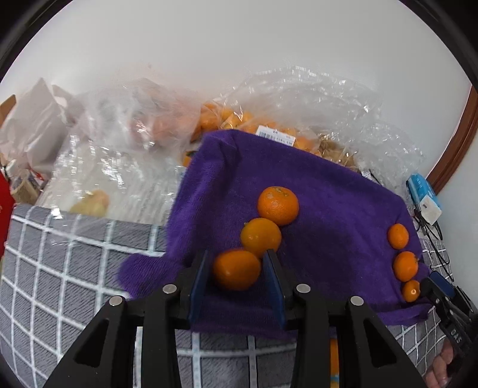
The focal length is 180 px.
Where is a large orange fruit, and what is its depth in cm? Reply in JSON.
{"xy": [277, 205], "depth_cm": 16.4}
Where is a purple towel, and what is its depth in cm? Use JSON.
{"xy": [337, 249], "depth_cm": 17.8}
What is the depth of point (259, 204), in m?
0.173
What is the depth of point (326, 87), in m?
0.223
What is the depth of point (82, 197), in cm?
14.5
